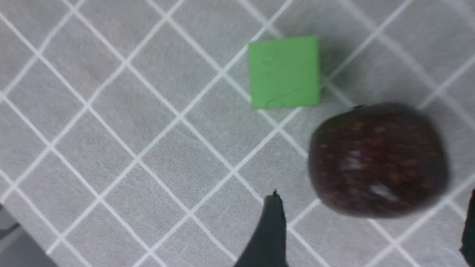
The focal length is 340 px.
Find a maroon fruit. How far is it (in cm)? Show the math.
Location: (378, 161)
Opposite edges: (309, 170), (447, 153)
Apparent size = sqrt((447 - 309)^2 + (170 - 153)^2) = 139 px
True size: about 6.2 cm
Distance from the camera = focal length * true size / apparent size = 340 * 6.2 / 139 = 15.2 cm
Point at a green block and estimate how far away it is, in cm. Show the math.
Location: (284, 72)
Opposite edges: (249, 75), (320, 70)
Apparent size = sqrt((320 - 249)^2 + (75 - 70)^2) = 71 px
True size: about 3.5 cm
Distance from the camera = focal length * true size / apparent size = 340 * 3.5 / 71 = 16.8 cm
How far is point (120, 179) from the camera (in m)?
0.220
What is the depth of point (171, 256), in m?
0.219
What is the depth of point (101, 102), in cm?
21.7
